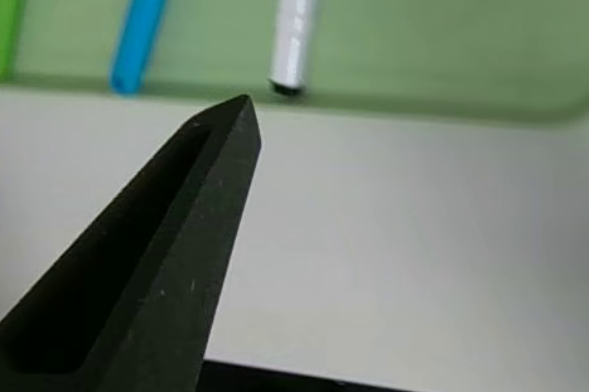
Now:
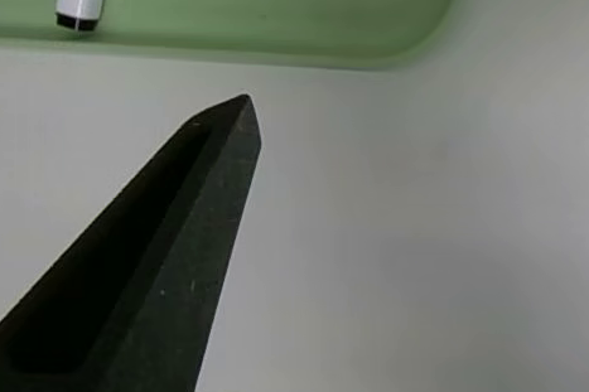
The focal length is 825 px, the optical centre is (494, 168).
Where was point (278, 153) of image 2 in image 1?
[462, 197]
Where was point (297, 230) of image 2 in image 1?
[479, 261]
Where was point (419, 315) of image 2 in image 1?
[586, 333]
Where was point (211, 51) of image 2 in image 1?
[404, 112]
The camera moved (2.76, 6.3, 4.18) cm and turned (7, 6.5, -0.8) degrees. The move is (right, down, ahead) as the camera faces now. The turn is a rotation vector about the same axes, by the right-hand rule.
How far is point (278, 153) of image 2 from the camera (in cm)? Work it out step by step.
Same point in image 1: (462, 197)
Lens distortion: small
Corrected for the turn = (462, 197) rotated by (-7, -6.5, 0.8) degrees = (365, 299)
Shift in y = 299 - 153 = 146 px
Pixels from centre = 299 - 168 = 131 px
Depth = (focal length * move down - pixels from centre * move ahead) / shift = (825 * 6.3 - 131 * 4.18) / 146 = (5197.5 - 547.58) / 146 = 4649.92 / 146 = 31.8 cm
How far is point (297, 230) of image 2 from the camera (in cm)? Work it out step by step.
Same point in image 1: (479, 261)
Lens distortion: small
Corrected for the turn = (479, 261) rotated by (-7, -6.5, 0.8) degrees = (381, 366)
Shift in y = 366 - 230 = 136 px
Pixels from centre = 366 - 168 = 198 px
Depth = (focal length * move down - pixels from centre * move ahead) / shift = (825 * 6.3 - 198 * 4.18) / 136 = (5197.5 - 827.64) / 136 = 4369.86 / 136 = 32.1 cm
